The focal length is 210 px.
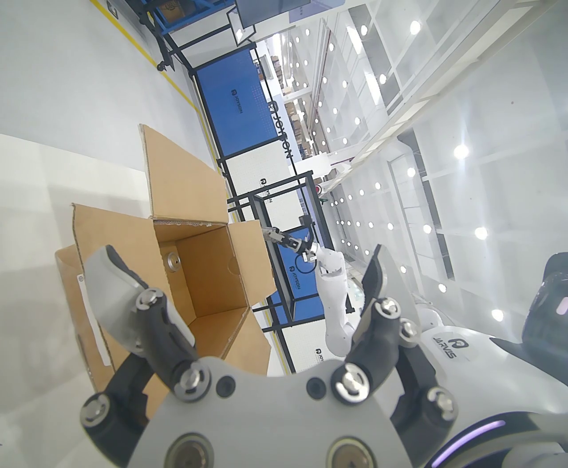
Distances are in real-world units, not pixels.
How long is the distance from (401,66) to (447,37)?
0.956 meters

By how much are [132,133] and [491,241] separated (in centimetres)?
562.0

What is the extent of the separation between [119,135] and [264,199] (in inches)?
43.84

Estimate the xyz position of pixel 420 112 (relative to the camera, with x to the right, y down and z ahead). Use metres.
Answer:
(3.049, -2.560, 4.151)

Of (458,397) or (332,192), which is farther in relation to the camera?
(332,192)

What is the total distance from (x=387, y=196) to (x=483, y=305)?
3204 mm

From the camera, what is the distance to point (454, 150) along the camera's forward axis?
3.912 metres

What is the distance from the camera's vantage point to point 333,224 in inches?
264.99

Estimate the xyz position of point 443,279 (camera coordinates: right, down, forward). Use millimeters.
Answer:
(3980, 973, 4758)

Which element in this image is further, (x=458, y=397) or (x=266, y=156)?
(x=266, y=156)

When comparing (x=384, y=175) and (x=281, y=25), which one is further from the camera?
(x=384, y=175)

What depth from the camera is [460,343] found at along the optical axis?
396 millimetres

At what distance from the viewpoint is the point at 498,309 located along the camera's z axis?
3.743 m

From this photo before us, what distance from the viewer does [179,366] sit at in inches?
2.70

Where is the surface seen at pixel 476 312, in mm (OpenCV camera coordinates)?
(4271, 1549, 4151)

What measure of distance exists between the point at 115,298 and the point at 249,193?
1114 mm

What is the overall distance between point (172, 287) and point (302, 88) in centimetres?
654.4

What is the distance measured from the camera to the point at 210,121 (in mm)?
3291

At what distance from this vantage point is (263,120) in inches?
125.60

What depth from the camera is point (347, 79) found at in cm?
490.9

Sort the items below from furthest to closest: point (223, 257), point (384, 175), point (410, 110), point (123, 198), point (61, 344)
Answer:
point (384, 175) → point (410, 110) → point (223, 257) → point (123, 198) → point (61, 344)

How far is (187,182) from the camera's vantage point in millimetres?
361

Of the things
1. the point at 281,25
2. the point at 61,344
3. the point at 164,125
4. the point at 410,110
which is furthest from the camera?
the point at 410,110
